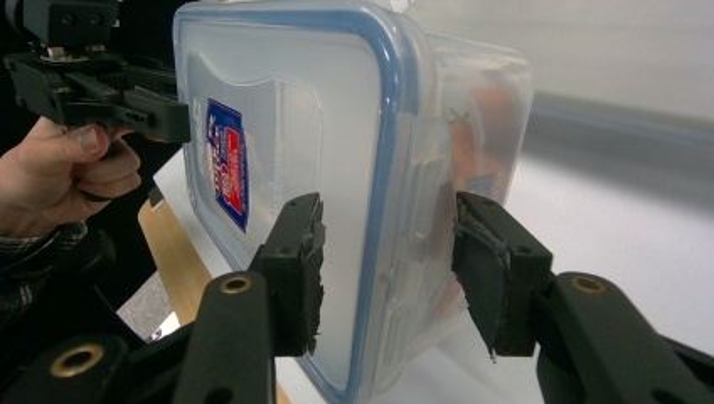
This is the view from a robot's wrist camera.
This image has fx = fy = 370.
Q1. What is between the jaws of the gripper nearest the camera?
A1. A food storage container

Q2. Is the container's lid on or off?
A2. It's on

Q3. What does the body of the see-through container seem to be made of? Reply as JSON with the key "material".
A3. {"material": "plastic"}

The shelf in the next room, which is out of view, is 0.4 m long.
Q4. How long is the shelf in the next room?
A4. 0.4 m

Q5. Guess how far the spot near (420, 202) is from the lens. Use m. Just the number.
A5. 0.091

